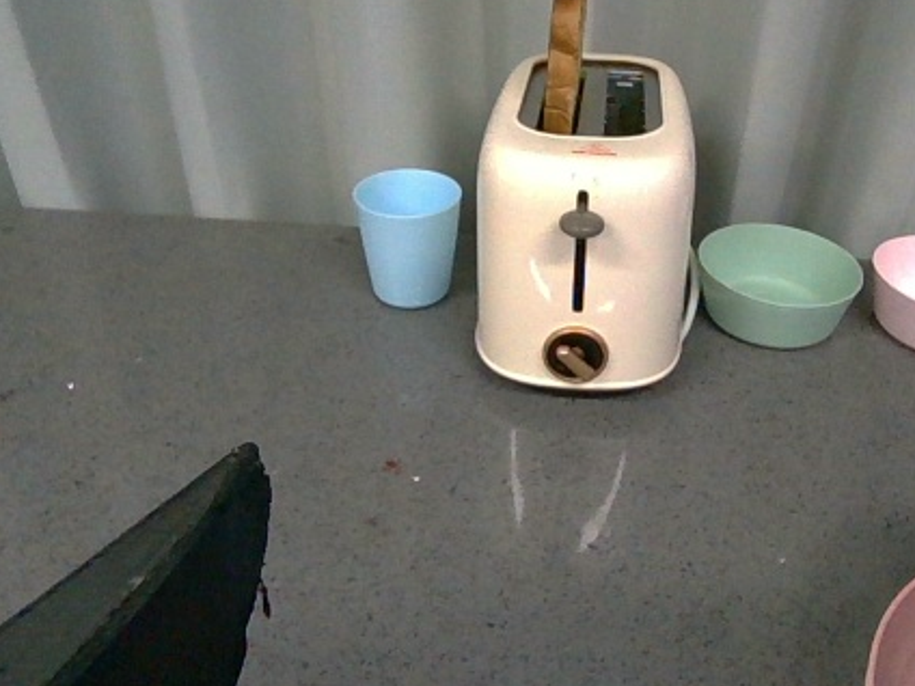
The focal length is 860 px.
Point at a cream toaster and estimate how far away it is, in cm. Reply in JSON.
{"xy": [583, 197], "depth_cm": 47.6}
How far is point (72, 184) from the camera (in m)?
0.753
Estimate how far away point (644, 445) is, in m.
0.529
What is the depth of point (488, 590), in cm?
43.0
